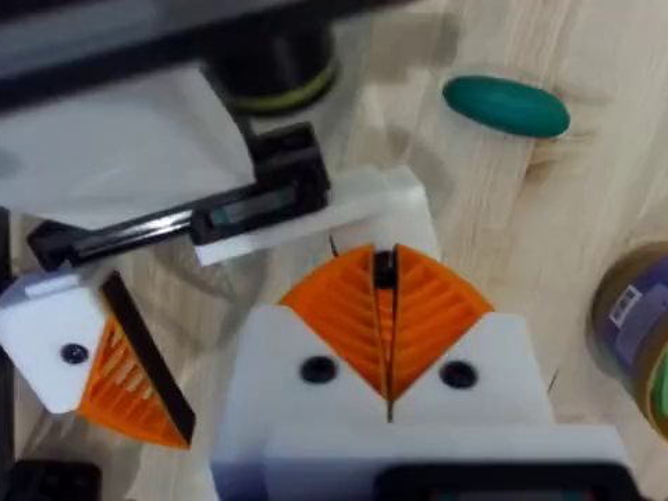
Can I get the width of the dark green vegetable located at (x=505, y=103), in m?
0.034 m

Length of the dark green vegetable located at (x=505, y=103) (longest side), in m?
0.092 m

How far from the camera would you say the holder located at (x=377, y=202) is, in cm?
18.3 cm

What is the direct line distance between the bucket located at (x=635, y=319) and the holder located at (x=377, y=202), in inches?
10.9 in

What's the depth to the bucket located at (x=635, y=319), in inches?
14.7 in

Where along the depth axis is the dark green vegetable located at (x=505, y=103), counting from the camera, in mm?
334 mm

